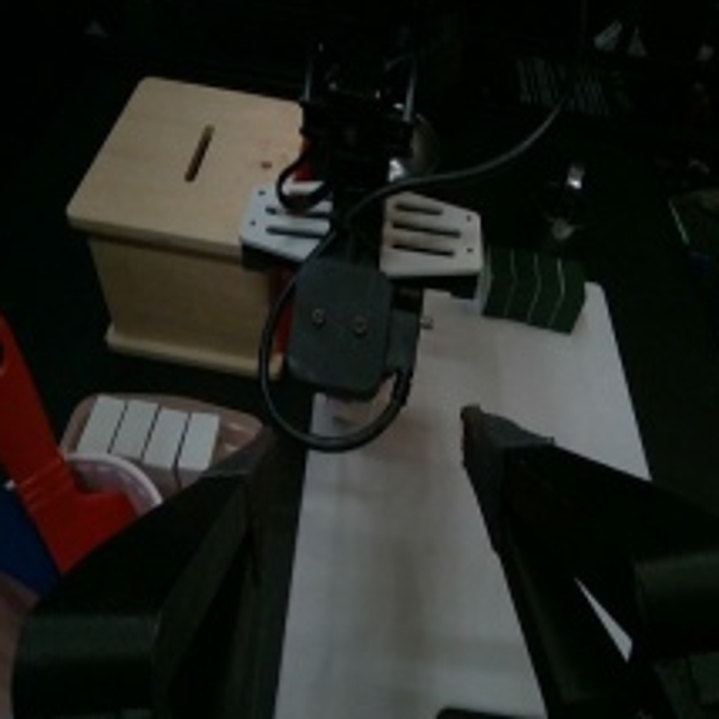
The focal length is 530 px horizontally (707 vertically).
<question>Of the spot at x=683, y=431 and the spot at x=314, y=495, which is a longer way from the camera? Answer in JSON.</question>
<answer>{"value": "spot at x=683, y=431"}</answer>
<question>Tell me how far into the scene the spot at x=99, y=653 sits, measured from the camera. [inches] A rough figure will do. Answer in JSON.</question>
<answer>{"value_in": 3}</answer>
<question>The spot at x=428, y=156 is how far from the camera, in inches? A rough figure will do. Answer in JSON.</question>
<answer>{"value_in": 22}</answer>
